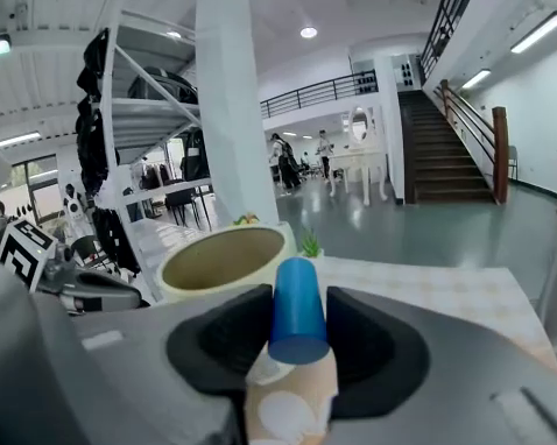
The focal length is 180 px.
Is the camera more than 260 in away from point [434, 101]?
no
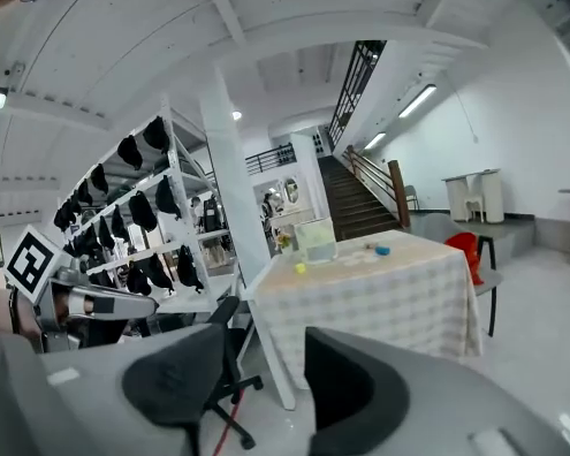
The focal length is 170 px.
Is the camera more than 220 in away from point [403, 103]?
no
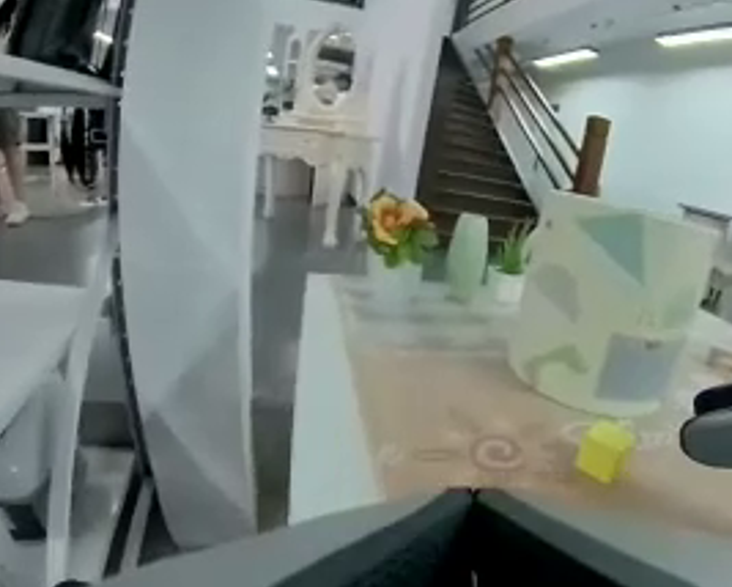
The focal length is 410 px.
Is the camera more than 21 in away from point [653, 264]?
no
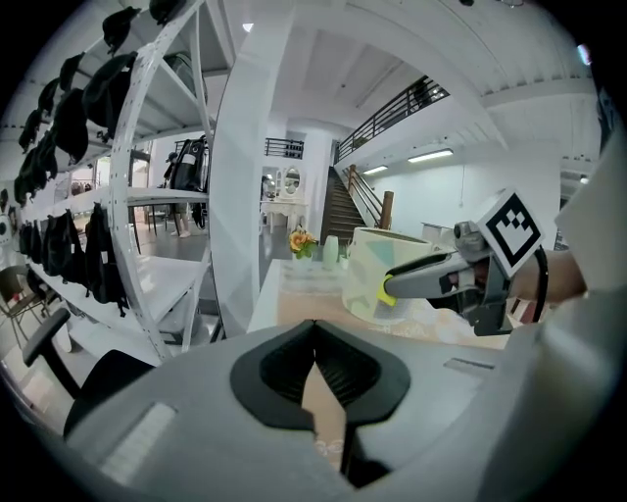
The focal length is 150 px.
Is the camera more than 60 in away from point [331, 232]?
yes
